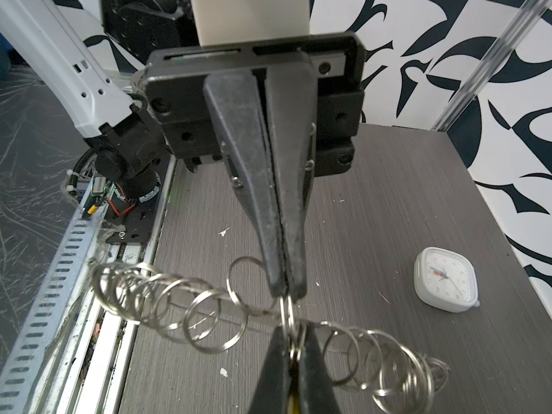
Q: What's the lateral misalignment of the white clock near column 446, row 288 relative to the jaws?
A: 26.3 cm right
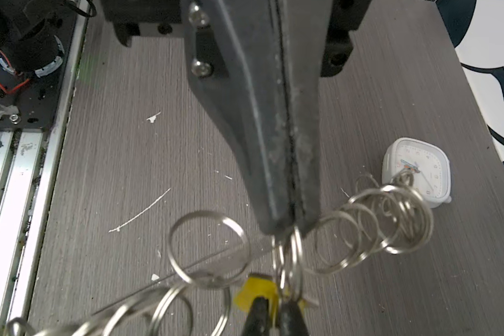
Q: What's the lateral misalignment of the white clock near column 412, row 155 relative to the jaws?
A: 21.4 cm right
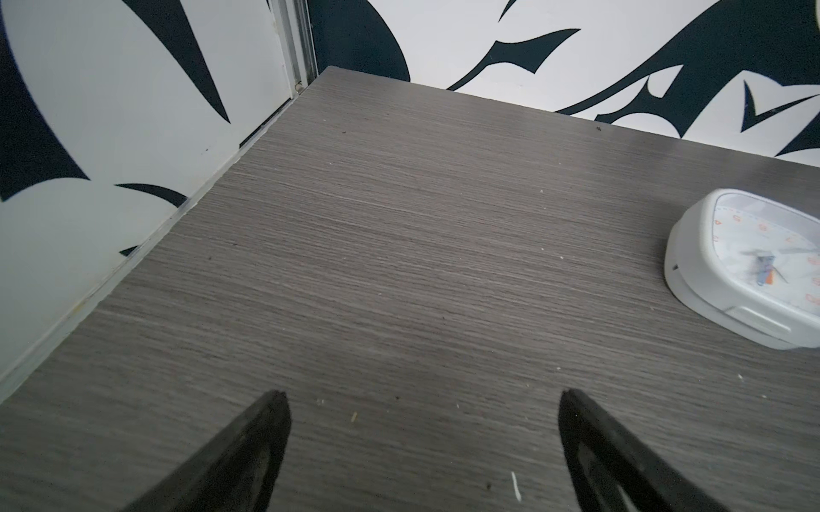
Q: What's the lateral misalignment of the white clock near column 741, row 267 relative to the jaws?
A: 21.5 cm right
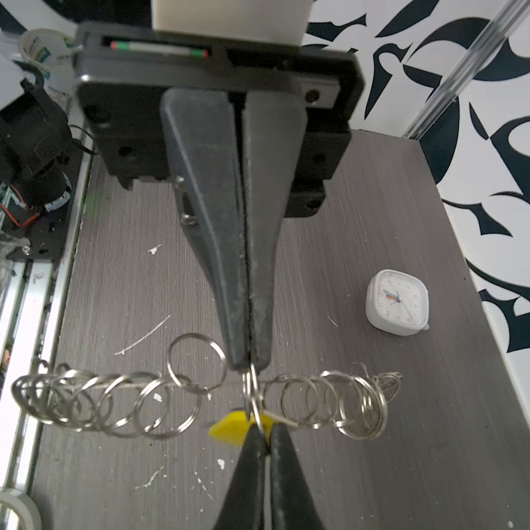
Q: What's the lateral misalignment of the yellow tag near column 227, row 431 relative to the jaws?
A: 1.1 cm left
